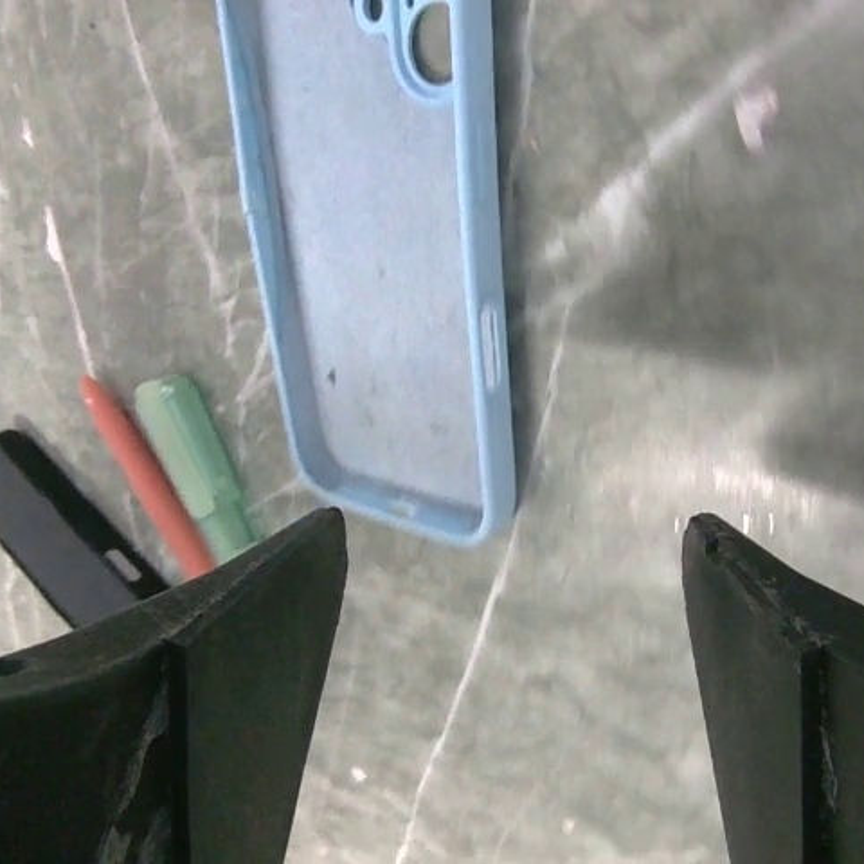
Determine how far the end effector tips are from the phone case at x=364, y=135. About 10 centimeters.
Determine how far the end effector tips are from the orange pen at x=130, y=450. About 21 centimeters.
